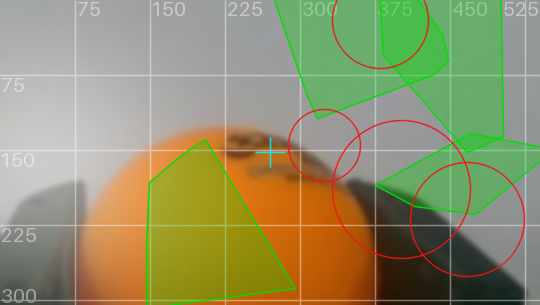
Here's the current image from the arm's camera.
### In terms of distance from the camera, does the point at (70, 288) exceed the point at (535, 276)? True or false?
False.

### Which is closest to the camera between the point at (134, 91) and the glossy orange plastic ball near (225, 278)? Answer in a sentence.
Looking at the point at (134, 91) and the glossy orange plastic ball near (225, 278), what sits nearer the lens is the glossy orange plastic ball near (225, 278).

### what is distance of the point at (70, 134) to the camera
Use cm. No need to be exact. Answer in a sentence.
As far as I can tell, the point at (70, 134) is 12 cm from the camera.

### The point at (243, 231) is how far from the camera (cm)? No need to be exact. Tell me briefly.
The point at (243, 231) sits 7 cm from the camera.

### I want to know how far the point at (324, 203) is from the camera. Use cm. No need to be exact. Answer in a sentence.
From the lens, the point at (324, 203) is about 8 cm away.

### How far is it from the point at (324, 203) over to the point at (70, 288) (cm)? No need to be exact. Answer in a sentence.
The actual distance between the point at (324, 203) and the point at (70, 288) is close to 3 cm.

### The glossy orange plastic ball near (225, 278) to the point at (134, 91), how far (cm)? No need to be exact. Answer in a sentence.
Going straight from the glossy orange plastic ball near (225, 278) to the point at (134, 91) covers 7 cm.

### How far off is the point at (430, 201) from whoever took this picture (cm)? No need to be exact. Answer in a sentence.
From the viewpoint of this photo, the point at (430, 201) is 12 cm away.

